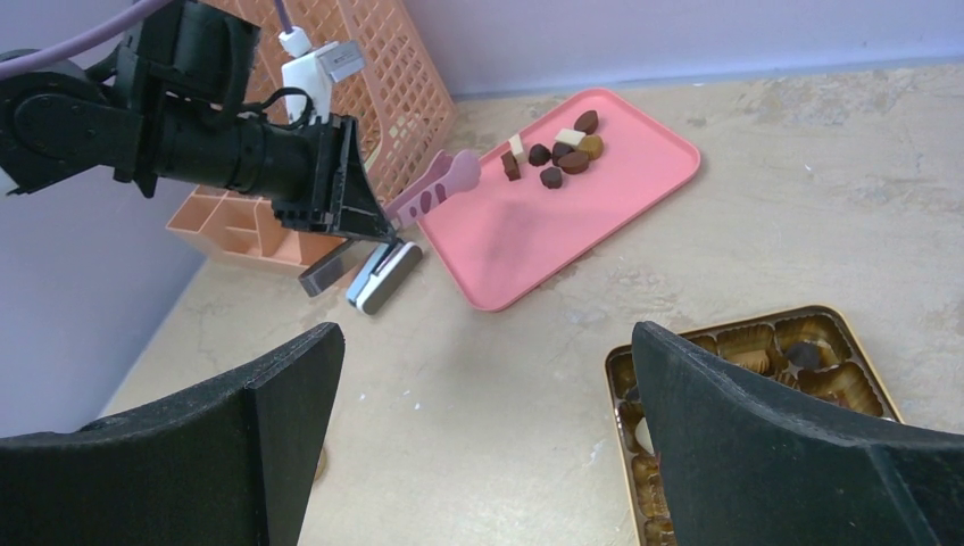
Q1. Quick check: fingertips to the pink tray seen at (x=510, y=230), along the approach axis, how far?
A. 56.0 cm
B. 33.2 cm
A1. B. 33.2 cm

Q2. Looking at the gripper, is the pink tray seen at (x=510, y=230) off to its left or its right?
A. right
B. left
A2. A. right

